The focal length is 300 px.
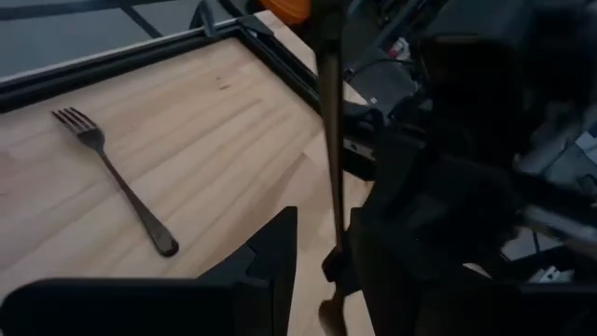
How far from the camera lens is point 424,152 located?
0.155 metres

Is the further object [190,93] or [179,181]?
[190,93]

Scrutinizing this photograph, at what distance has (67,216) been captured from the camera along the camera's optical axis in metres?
0.279

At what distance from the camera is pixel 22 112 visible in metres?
0.307

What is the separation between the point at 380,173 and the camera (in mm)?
161

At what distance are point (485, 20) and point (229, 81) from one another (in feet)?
1.435

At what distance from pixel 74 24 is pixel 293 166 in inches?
62.50

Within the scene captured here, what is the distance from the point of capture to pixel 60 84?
33.2 centimetres

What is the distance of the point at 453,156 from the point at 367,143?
71 millimetres

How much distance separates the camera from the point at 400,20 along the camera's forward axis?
85.37 inches

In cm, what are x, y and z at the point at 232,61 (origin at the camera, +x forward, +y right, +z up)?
(53.8, -12.1, 19.6)

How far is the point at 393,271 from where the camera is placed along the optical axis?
70 millimetres

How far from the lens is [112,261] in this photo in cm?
27.9

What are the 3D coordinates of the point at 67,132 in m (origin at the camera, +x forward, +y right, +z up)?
(0.320, -0.249, 0.042)

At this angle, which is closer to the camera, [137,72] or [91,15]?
[137,72]

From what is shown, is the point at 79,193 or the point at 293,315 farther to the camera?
the point at 293,315

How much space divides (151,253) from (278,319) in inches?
11.02

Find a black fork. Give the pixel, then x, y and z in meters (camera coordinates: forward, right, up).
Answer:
(138, 206), at (0.318, -0.171, -0.038)
